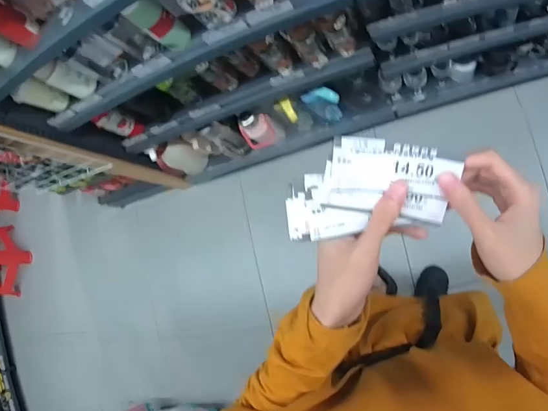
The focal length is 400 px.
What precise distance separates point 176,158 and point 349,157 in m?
1.255

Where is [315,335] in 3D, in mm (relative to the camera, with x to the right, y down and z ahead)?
(33, 108, 317)

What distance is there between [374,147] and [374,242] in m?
0.070

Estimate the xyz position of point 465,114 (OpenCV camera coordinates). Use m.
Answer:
(0.722, -0.339, 1.357)

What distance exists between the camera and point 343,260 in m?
0.296

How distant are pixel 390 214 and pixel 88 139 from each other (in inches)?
51.77

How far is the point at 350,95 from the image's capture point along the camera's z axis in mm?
1376

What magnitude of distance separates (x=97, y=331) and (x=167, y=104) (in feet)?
5.021

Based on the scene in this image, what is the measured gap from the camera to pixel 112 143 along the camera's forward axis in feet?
4.408

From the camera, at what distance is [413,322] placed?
0.558 m

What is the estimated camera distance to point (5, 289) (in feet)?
7.671

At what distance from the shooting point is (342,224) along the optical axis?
0.976 feet

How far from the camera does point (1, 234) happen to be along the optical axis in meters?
2.361

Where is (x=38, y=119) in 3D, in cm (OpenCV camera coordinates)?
(-68.2, -23.2, 98.2)

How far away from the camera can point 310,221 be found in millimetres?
296

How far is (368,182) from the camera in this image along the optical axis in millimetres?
289

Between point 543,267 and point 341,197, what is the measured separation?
7.04 inches

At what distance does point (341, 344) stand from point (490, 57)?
3.999ft
